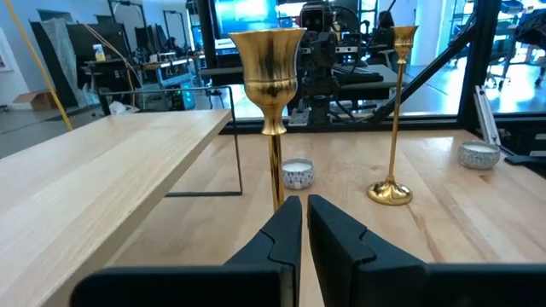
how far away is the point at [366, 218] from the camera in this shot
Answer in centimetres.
About 38.7 cm.
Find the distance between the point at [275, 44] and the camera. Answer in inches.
4.0 in.
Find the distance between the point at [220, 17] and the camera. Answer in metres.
1.020 m, roughly.
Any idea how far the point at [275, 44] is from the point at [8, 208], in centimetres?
About 21.1 cm.
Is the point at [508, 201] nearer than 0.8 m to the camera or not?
yes
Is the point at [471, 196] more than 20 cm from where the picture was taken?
yes
